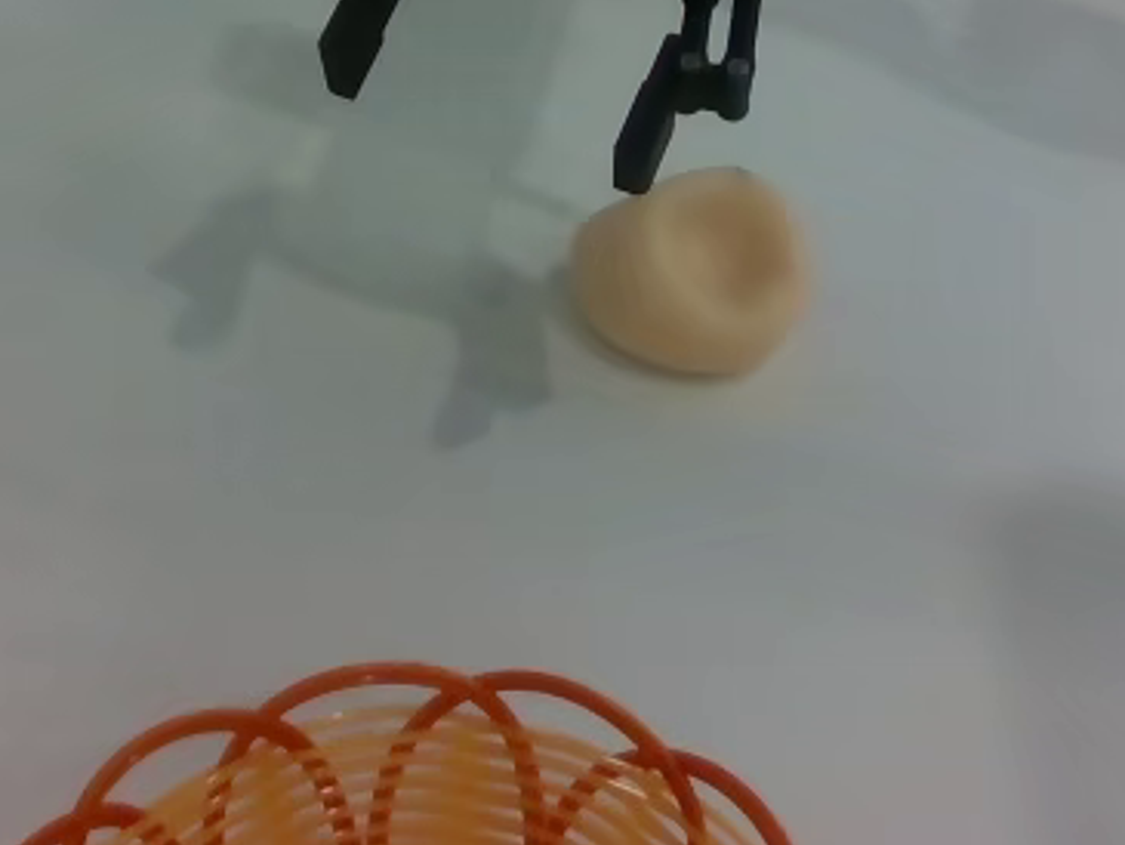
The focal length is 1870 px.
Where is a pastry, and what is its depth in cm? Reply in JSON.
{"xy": [691, 276], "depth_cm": 48.6}
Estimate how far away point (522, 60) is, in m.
0.634
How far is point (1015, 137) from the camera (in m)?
0.642
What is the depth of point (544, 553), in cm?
44.8
